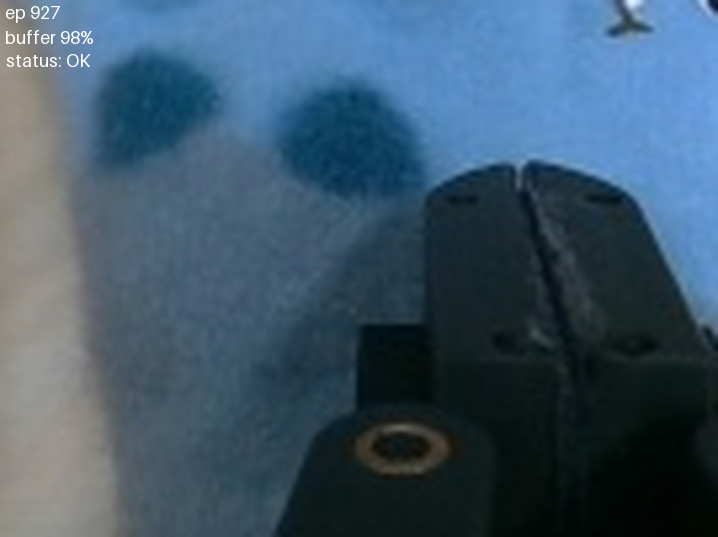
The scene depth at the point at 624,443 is 8 centimeters.
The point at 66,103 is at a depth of 13 centimeters.
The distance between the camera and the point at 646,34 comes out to 11 centimeters.
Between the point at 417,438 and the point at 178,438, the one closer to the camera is the point at 417,438.
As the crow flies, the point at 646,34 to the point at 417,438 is 5 centimeters.
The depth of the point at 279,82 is 11 centimeters.
